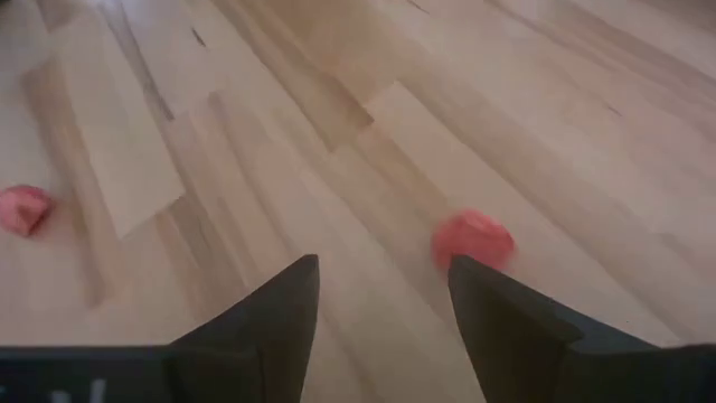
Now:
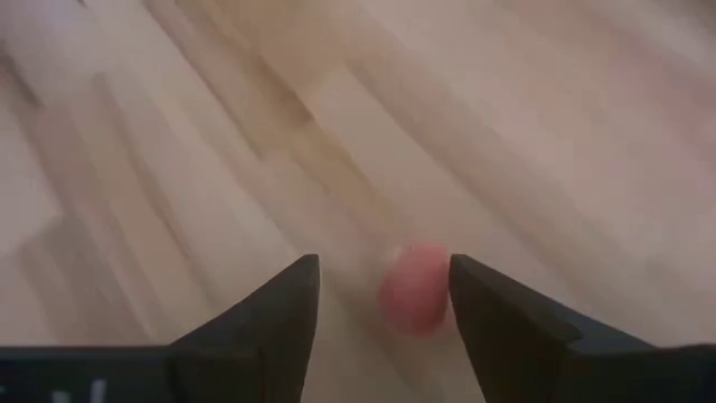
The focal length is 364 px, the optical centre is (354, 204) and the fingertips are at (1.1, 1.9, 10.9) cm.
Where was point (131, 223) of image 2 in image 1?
[235, 202]
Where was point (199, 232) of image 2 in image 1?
[286, 209]
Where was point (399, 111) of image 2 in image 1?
[444, 115]
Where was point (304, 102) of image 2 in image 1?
[367, 109]
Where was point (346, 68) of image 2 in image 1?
[400, 83]
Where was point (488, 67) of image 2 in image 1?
[519, 81]
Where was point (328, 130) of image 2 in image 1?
[386, 130]
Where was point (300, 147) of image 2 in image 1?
[364, 143]
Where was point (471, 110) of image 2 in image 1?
[505, 114]
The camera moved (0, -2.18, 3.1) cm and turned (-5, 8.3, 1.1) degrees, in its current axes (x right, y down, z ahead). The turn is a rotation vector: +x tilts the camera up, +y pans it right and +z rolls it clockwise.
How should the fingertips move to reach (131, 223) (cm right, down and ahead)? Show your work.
Same point in image 1: (235, 202)
Lens distortion: small
With the camera's turn undone = (235, 202) rotated by (5, -8.3, -1.1) degrees = (172, 172)
Disparity in y = 172 - 223 = -51 px
Pixels from centre = 172 - 204 = -32 px
Depth = (focal length · move down - pixels from centre · move ahead) / disparity = (364 · (-2.18) - (-32) · 3.1) / (-51) = (-793.52 - (-99.2)) / (-51) = -694.32 / (-51) = 13.6 cm
Right of the camera = (x - centre x) · depth / focal length = (131 - 354) · 13.6 / 364 = -8.3 cm
Down from the camera = (y - centre y) · depth / focal length = (223 - 204) · 13.6 / 364 = 0.7 cm
Offset = (right, down, depth) - fingertips = (-8.3, 0.7, 13.6) - (1.1, 1.9, 10.9) = (-9.4, -1.2, 2.7) cm
Is that point where the fingertips would close? no
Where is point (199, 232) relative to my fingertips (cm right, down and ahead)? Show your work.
Same point in image 1: (286, 209)
Lens distortion: small
With the camera's turn undone = (286, 209) rotated by (5, -8.3, -1.1) degrees = (229, 179)
Disparity in y = 179 - 232 = -53 px
Pixels from centre = 179 - 204 = -25 px
Depth = (focal length · move down - pixels from centre · move ahead) / disparity = (364 · (-2.18) - (-25) · 3.1) / (-53) = (-793.52 - (-77.5)) / (-53) = -716.02 / (-53) = 13.5 cm
Right of the camera = (x - centre x) · depth / focal length = (199 - 354) · 13.5 / 364 = -5.7 cm
Down from the camera = (y - centre y) · depth / focal length = (232 - 204) · 13.5 / 364 = 1.0 cm
Offset = (right, down, depth) - fingertips = (-5.7, 1.0, 13.5) - (1.1, 1.9, 10.9) = (-6.8, -0.9, 2.6) cm
Is that point where the fingertips would close? no
